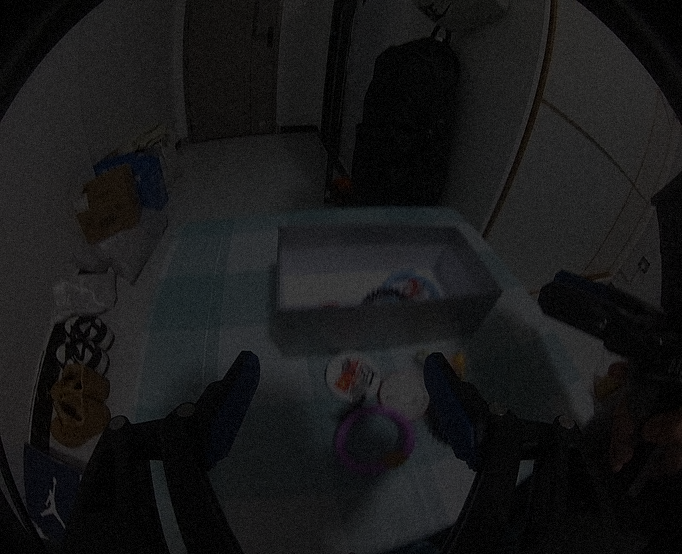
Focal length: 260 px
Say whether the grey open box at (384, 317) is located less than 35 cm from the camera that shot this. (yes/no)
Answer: yes
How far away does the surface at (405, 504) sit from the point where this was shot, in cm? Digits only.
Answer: 13.0
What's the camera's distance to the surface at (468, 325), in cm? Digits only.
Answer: 21.8
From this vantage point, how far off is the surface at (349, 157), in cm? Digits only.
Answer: 124.2
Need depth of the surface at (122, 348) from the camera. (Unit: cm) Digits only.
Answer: 58.8
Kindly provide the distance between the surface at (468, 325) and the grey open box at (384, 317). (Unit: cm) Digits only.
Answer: 9.4
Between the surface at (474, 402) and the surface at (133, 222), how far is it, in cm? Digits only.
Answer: 115.1
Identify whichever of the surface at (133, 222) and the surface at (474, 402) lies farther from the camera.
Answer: surface at (133, 222)
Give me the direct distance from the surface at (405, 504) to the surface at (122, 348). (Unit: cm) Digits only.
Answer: 85.0
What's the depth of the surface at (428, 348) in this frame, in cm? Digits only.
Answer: 22.2
